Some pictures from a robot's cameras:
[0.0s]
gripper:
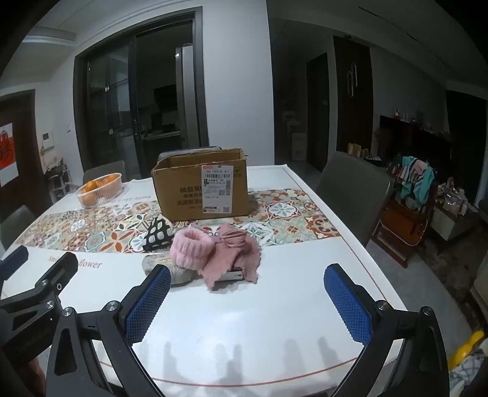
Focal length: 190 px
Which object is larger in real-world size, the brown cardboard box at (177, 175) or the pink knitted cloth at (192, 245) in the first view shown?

the brown cardboard box

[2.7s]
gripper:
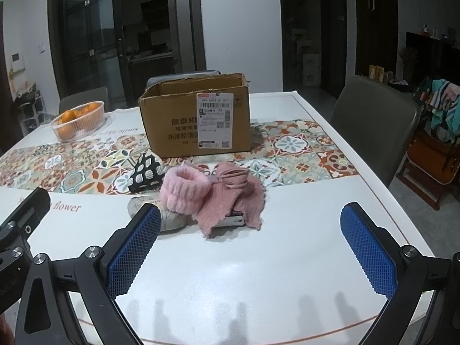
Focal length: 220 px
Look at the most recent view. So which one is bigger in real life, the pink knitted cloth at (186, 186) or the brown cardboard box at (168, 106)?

the brown cardboard box

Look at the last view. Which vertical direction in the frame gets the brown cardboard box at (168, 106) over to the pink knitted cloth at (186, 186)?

down

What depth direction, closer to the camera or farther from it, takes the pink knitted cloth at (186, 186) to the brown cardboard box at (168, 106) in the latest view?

farther

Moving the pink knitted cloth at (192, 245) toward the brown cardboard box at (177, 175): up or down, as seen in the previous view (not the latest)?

up

